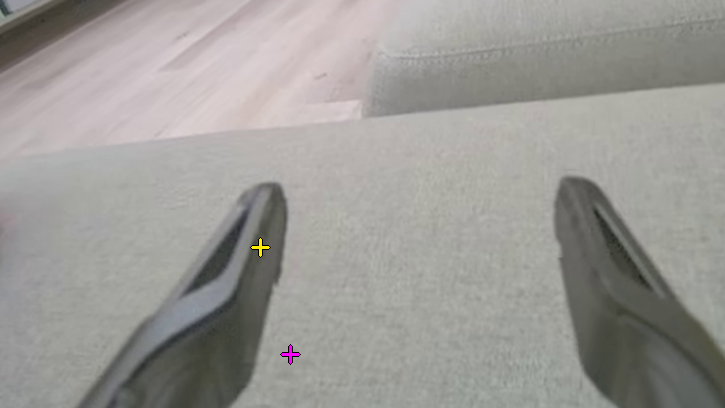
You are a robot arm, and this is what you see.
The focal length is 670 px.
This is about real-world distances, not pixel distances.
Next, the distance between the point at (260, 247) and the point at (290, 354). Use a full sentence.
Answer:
The vector from the point at (260, 247) to the point at (290, 354) has a length of 149 mm.
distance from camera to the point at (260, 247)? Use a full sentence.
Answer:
The distance from the camera to the point at (260, 247) is 97 mm.
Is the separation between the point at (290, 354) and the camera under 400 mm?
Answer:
yes
